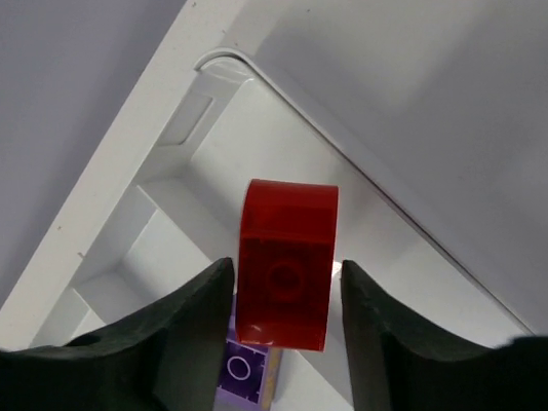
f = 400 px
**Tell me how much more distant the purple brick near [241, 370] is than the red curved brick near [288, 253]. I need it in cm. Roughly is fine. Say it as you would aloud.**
Eight centimetres

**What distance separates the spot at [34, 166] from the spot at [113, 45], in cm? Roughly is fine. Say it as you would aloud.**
Ten centimetres

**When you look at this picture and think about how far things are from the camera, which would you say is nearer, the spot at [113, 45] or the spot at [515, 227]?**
The spot at [515, 227]

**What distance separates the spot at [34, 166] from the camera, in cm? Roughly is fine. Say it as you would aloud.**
Twenty-six centimetres

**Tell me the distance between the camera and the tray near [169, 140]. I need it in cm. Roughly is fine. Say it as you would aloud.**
Twenty centimetres

